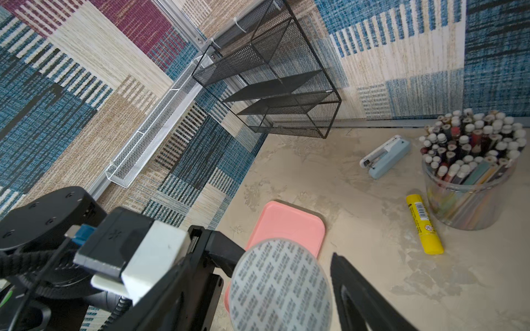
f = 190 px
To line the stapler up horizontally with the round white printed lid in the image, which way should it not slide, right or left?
right
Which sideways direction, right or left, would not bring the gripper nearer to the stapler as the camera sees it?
left
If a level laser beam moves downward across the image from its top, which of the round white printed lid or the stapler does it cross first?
the stapler
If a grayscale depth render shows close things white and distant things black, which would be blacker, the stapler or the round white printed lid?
the stapler
